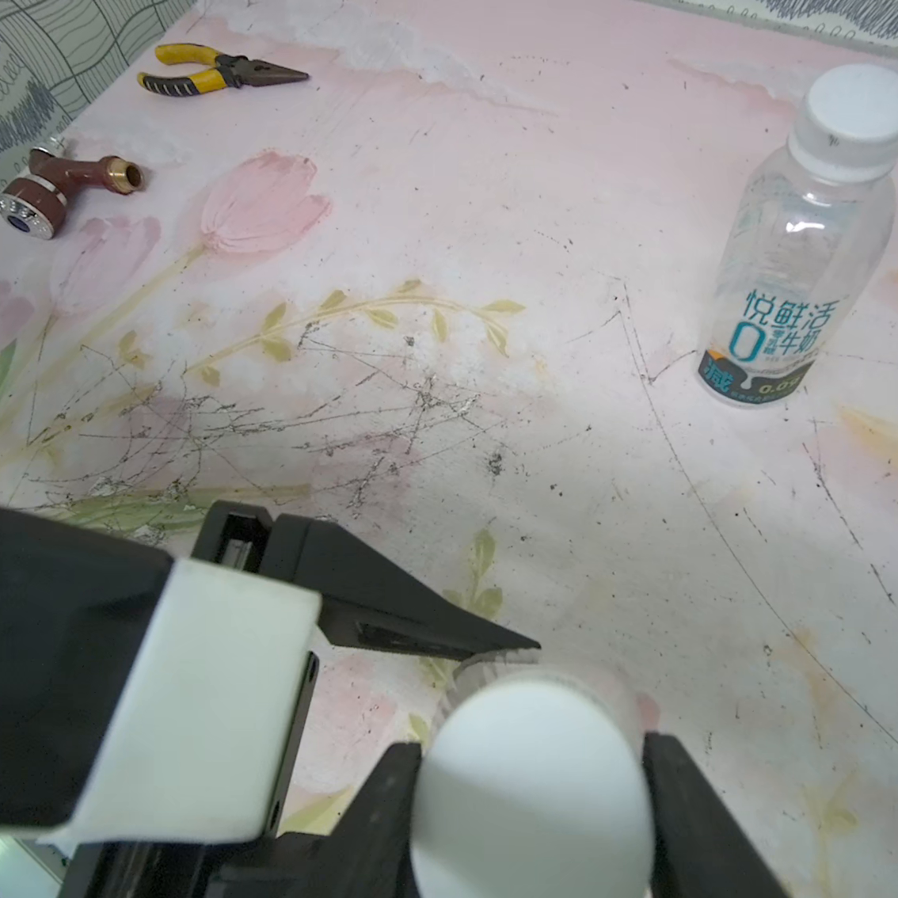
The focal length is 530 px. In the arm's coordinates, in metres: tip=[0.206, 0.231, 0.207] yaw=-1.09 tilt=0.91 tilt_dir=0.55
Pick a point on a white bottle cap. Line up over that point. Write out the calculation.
White bottle cap: pixel (532, 821)
Going straight down, the gripper lands at: (530, 767)
Gap right in the image ≈ 0.001 m
Gap up in the image ≈ -0.006 m
Image right, in the arm's axes = (cos(yaw), sin(yaw)) = (cos(-1.09), sin(-1.09)) = (0.462, -0.887)
Image up, in the arm's axes = (-sin(yaw), cos(yaw)) = (0.887, 0.462)
Move = gap right · image right + gap up · image up = 0.001 · (0.462, -0.887) + (-0.006) · (0.887, 0.462) = (-0.005, -0.004) m
New position = tip + move = (0.206, 0.231) + (-0.005, -0.004) = (0.201, 0.227) m
Length of the move = √((-0.005)² + (-0.004)²) = 0.006 m
Lined up before the move (within 0.02 m)? 0.006 < 0.02, so yes
